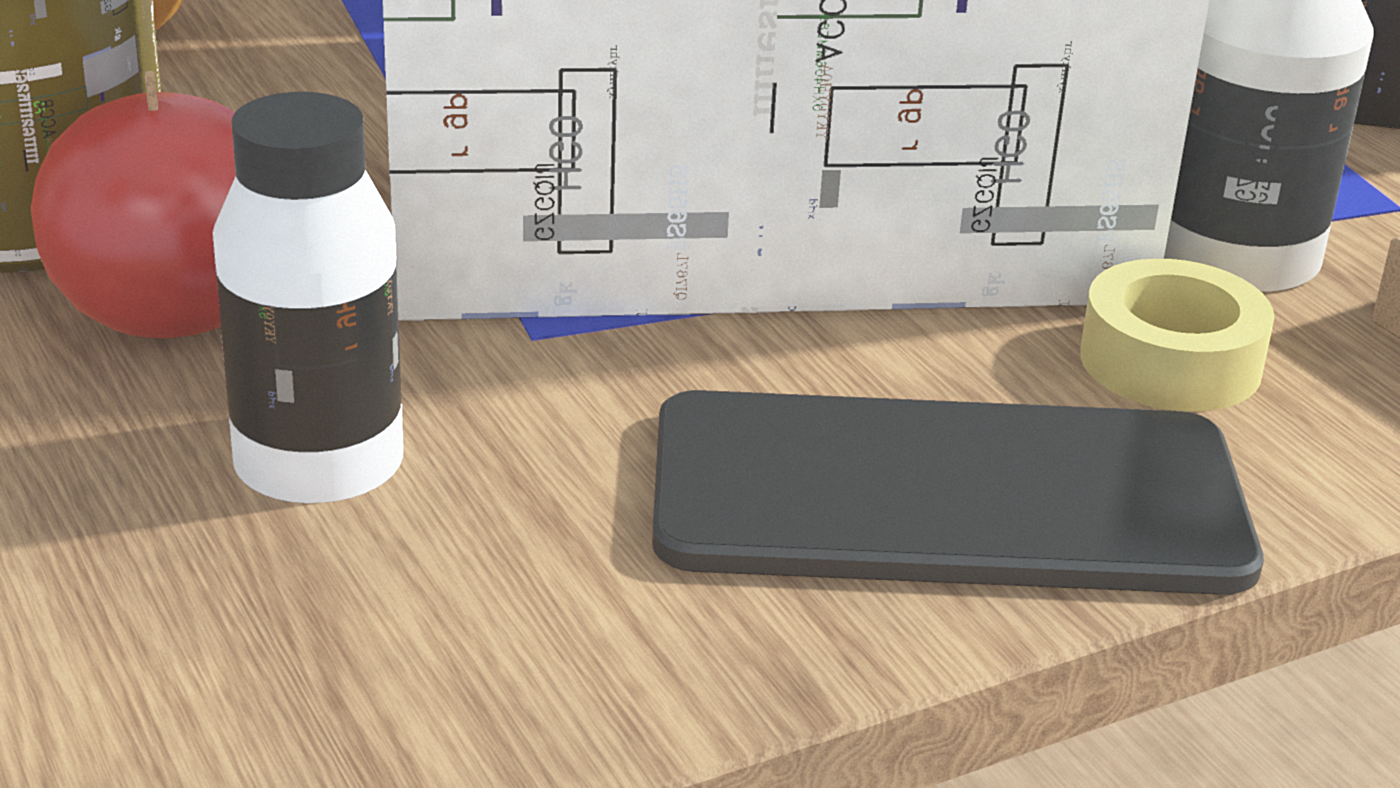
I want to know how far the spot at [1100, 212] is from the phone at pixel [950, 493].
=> Around 120 mm.
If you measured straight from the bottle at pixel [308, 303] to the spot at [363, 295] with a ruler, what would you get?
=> Around 14 mm.
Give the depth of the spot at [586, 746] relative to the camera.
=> Around 472 mm.
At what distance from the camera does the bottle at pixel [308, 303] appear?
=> Around 512 mm.
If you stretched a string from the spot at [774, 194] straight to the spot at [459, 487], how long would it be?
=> Around 125 mm.
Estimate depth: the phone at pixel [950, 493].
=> Around 543 mm.
